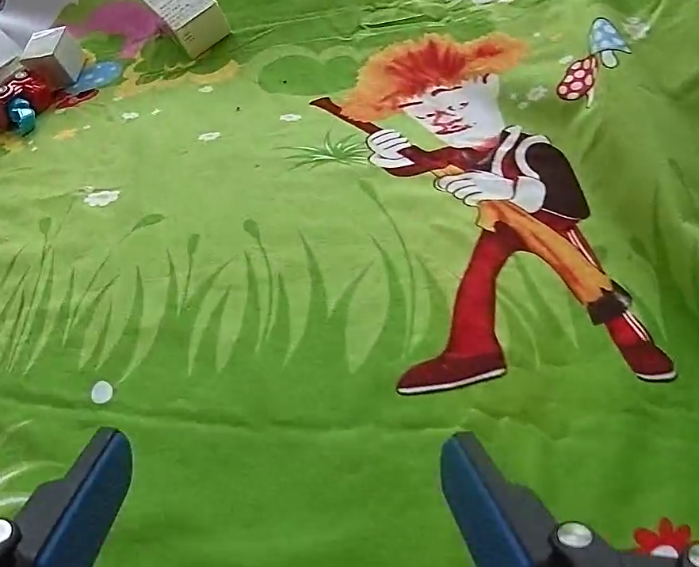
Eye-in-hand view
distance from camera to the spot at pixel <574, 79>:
25 centimeters
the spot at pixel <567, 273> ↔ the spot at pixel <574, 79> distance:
13 centimeters
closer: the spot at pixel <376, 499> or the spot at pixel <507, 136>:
The spot at pixel <376, 499>
